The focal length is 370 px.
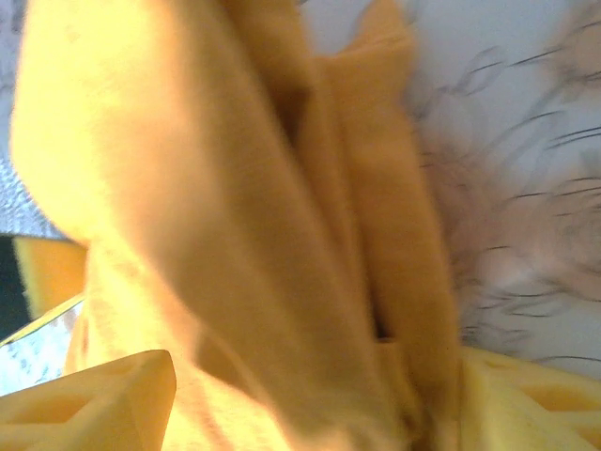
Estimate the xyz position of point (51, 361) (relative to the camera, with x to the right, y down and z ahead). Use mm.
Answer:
(-201, 109, 289)

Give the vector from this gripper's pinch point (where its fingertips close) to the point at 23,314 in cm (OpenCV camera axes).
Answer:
(-11.8, 0.2, 5.8)

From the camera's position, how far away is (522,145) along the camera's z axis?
81 millimetres

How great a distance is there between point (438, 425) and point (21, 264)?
0.545 feet

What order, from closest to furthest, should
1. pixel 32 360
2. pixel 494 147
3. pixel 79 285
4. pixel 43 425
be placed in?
pixel 43 425 → pixel 494 147 → pixel 79 285 → pixel 32 360

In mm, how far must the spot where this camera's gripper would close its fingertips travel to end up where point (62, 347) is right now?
258

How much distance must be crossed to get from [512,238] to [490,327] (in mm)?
23

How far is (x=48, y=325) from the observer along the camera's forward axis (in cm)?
28.3

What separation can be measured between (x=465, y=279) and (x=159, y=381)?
0.08 m

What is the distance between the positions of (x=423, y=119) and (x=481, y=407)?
0.220ft

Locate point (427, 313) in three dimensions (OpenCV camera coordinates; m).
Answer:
(0.029, 0.020, 0.084)

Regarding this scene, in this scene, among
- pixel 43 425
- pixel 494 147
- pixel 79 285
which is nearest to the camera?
pixel 43 425

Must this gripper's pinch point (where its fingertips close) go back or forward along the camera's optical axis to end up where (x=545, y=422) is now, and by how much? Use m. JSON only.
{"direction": "back", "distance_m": 0.036}

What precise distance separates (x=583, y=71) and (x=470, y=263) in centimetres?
4.7

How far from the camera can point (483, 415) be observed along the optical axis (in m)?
0.07

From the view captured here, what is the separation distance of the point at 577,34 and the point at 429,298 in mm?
62

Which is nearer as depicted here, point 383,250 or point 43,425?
point 43,425

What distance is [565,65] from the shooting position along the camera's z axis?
0.07m

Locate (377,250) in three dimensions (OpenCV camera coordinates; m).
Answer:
(0.017, 0.006, 0.085)

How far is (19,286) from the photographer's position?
0.15 meters

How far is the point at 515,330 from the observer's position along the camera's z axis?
86mm

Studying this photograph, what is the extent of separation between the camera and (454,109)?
8.8cm

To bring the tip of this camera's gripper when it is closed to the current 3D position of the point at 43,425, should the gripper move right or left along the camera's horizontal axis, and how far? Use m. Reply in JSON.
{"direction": "left", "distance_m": 0.044}

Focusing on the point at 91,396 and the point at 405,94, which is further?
the point at 405,94

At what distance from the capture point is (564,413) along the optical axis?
6.1 centimetres

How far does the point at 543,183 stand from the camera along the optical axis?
3.12 inches
